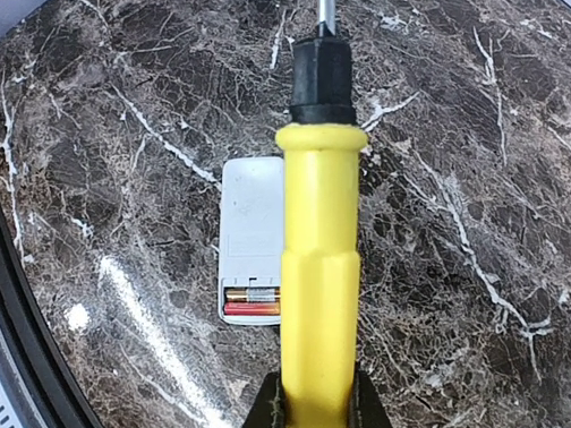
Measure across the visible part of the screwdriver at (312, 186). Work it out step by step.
True span ≈ 1.5 cm
Edge pixels: (286, 186), (357, 186)
Apparent span = 357 - 286 = 71 px
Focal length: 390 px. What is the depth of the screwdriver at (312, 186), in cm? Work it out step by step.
Depth = focal length × true span / apparent span = 390 × 1.5 / 71 = 8.2 cm
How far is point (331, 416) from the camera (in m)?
0.069
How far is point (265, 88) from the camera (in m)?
0.359
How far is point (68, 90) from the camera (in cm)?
37.0
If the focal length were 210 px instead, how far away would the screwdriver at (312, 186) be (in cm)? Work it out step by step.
Depth = focal length × true span / apparent span = 210 × 1.5 / 71 = 4.4 cm
